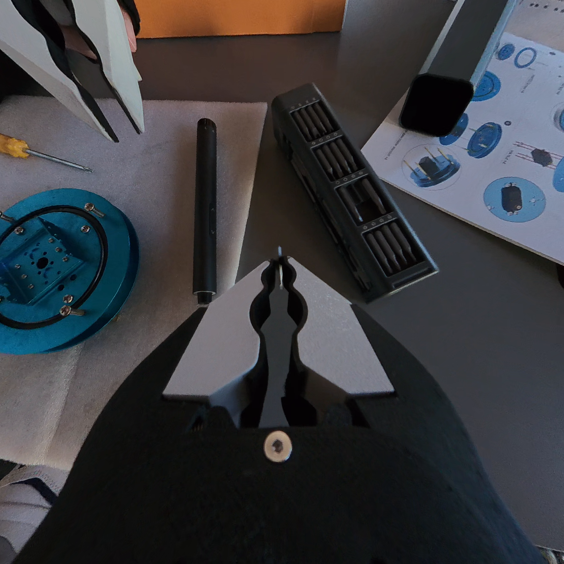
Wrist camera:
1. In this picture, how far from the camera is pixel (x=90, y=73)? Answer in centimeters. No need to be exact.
25
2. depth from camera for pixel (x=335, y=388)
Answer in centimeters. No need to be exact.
7
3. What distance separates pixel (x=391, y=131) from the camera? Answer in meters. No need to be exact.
0.21
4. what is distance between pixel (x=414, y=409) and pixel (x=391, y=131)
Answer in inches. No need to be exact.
9
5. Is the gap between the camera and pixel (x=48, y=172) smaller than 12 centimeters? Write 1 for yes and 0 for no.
0
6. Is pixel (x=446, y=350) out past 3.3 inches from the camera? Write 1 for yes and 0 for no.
1
